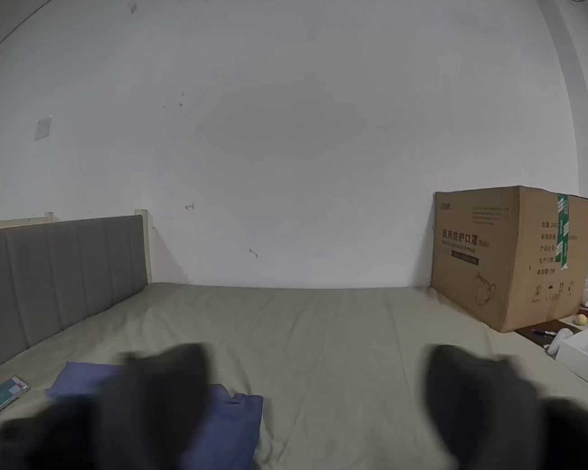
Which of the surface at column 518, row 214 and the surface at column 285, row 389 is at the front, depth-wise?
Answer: The surface at column 285, row 389 is closer to the camera.
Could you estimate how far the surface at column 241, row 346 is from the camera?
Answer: Maybe 67.5 cm.
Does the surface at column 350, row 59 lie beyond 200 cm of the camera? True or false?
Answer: False.
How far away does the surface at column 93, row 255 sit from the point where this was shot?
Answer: 81.1 cm or so.
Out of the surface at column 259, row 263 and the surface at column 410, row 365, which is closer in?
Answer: The surface at column 410, row 365, I think.
